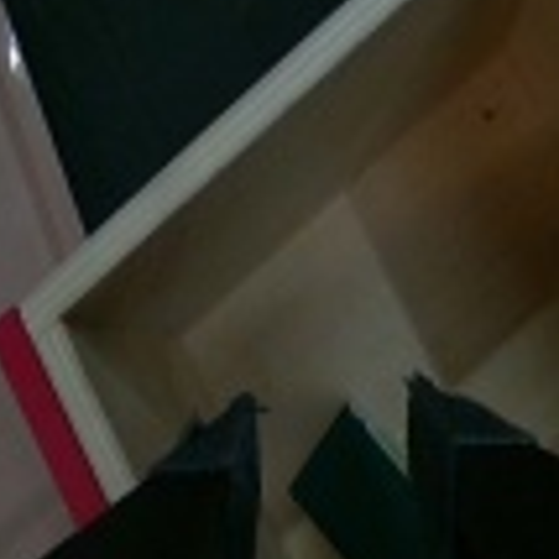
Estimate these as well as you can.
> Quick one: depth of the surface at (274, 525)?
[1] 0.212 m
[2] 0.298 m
1
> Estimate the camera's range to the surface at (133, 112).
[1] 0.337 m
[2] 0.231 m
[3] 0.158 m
2
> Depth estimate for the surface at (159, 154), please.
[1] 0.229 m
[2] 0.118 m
1
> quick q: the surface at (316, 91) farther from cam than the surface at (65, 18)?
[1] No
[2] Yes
1
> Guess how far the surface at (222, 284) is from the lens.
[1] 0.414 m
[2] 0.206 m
2
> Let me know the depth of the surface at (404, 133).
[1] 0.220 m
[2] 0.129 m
1
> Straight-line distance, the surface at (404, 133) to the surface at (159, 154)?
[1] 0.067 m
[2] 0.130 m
1
